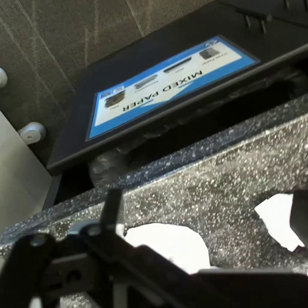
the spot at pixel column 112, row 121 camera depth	52 cm
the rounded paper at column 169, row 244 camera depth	34 cm
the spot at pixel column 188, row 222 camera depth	34 cm
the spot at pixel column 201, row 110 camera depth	47 cm
